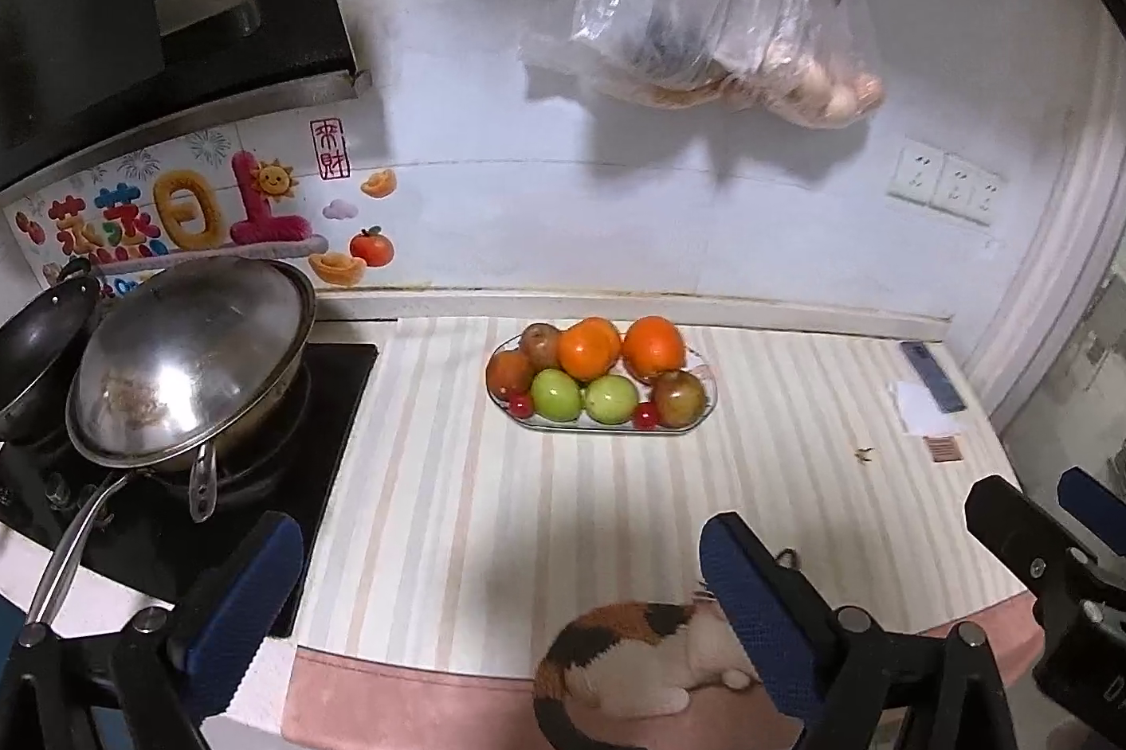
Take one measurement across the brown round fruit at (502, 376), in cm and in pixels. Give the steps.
Actual span ≈ 5.4 cm
Edge pixels: (486, 384), (530, 363)
Apparent span = sqrt((530 - 486)^2 + (384 - 363)^2) = 49 px
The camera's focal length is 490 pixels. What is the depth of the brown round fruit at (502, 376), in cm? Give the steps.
Distance from the camera = focal length * actual span / apparent span = 490 * 5.4 / 49 = 54.0 cm
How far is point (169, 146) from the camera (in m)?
0.508
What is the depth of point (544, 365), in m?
0.555
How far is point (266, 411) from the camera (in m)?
0.433
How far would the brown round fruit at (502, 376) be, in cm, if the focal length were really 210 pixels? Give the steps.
Distance from the camera = focal length * actual span / apparent span = 210 * 5.4 / 49 = 23.1 cm
